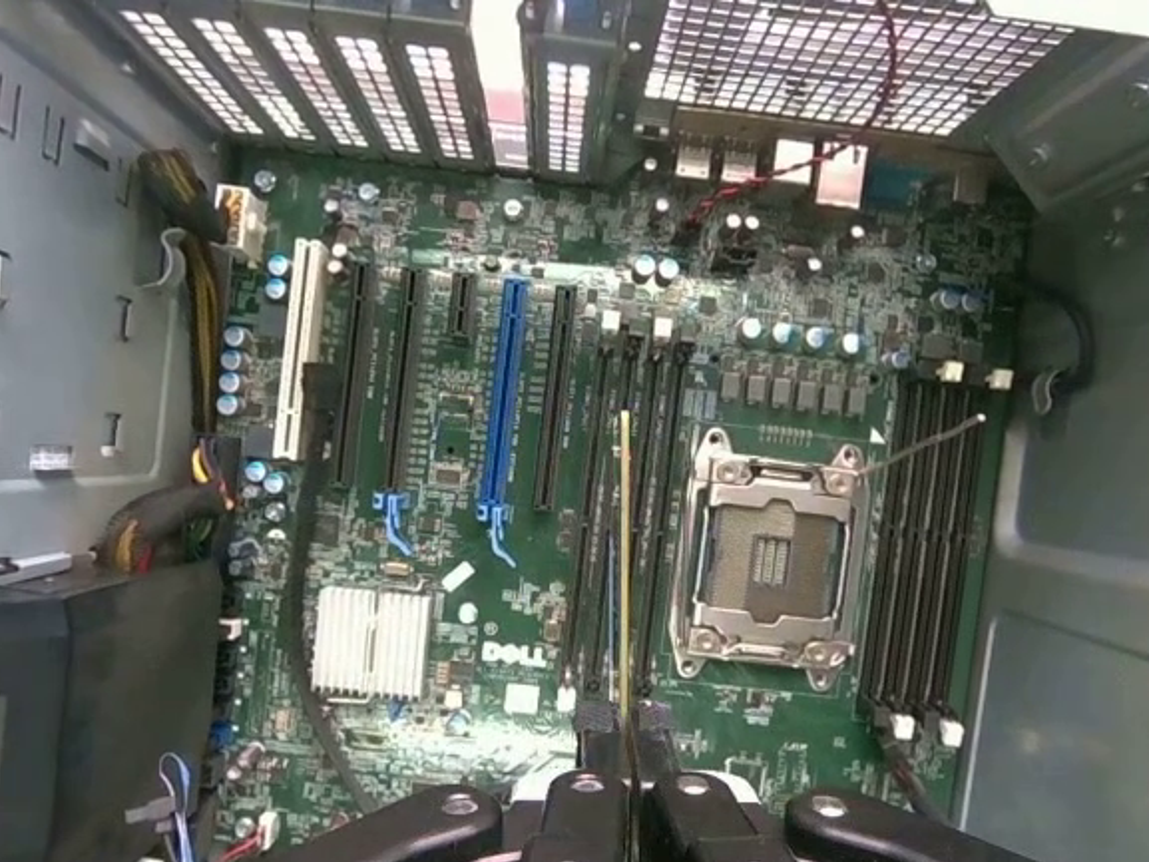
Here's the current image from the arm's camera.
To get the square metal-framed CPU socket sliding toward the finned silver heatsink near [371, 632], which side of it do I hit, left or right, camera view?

right

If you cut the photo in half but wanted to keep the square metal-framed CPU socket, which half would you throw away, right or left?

left

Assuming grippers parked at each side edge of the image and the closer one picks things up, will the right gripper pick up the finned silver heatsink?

no

